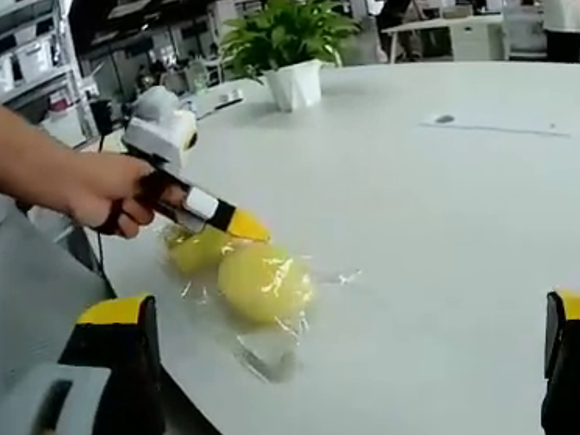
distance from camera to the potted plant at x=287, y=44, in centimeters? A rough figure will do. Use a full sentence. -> The camera is separated from the potted plant at x=287, y=44 by 76 cm.
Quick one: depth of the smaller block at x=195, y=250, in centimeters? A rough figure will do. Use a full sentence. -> The range from the camera to the smaller block at x=195, y=250 is 38 cm.
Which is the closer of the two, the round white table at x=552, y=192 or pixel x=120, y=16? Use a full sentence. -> Between the round white table at x=552, y=192 and pixel x=120, y=16, the one more in the foreground is the round white table at x=552, y=192.
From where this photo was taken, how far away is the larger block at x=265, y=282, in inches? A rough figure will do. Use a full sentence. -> The depth of the larger block at x=265, y=282 is 11 in.
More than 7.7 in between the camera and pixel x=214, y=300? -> Yes
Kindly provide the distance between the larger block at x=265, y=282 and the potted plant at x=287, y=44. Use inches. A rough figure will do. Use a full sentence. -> The distance from the larger block at x=265, y=282 to the potted plant at x=287, y=44 is 27 in.
